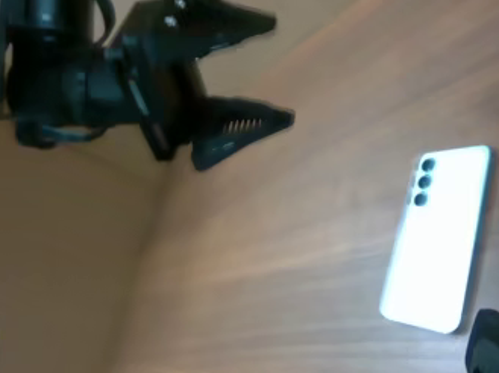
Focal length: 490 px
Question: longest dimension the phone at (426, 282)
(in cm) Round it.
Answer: 15 cm, roughly.

